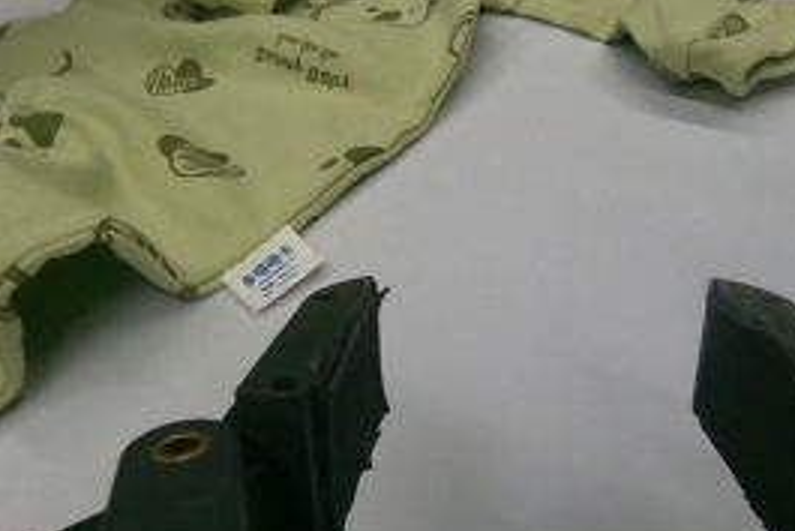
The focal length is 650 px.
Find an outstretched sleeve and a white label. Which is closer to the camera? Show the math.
Outstretched sleeve: at (736, 31), depth: about 23.8 cm
White label: at (271, 268), depth: about 19.3 cm
Depths: 19.3 < 23.8
Answer: white label
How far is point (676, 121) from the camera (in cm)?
23.5
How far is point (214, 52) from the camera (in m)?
0.284
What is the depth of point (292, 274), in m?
0.191
